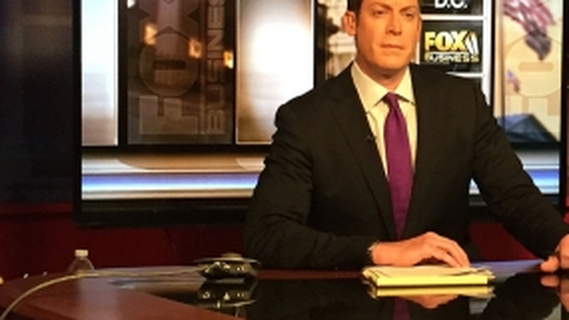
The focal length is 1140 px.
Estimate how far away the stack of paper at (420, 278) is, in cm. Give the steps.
Opposite edges: (362, 277), (494, 276)
Physical size ≈ 26.3 cm
Size in the image = √((494 - 362)² + (277 - 276)²) = 132 px
Depth = focal length · physical size / size in the image = 1140 · 26.3 / 132 = 227.1 cm
